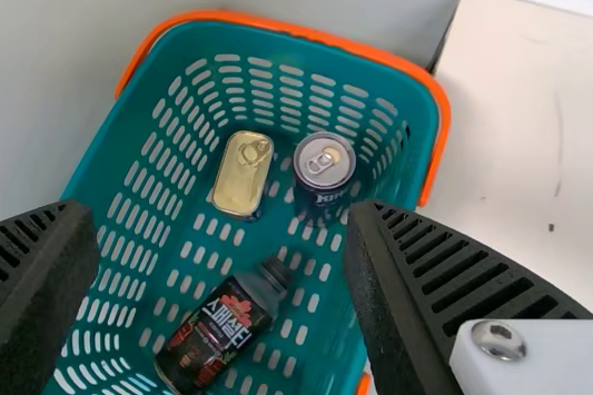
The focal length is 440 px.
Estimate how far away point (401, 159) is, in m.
0.393
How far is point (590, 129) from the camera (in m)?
0.385
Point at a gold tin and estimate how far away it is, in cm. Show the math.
Pixel: (241, 173)
Opposite edges: (231, 213), (253, 133)
Apparent span = √((253 - 231)² + (213 - 133)²) = 83 px
Real span ≈ 10.0 cm
Depth = focal length · real span / apparent span = 440 · 10.0 / 83 = 53.0 cm
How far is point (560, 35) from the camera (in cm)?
42.0
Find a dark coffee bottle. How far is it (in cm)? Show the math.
Pixel: (220, 336)
Opposite edges: (166, 384), (283, 265)
Apparent span = √((283 - 166)² + (384 - 265)²) = 167 px
Real span ≈ 16.3 cm
Depth = focal length · real span / apparent span = 440 · 16.3 / 167 = 42.9 cm
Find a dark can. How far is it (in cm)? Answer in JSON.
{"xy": [324, 166], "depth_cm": 38.4}
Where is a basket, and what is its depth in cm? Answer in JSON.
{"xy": [156, 124], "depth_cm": 42.7}
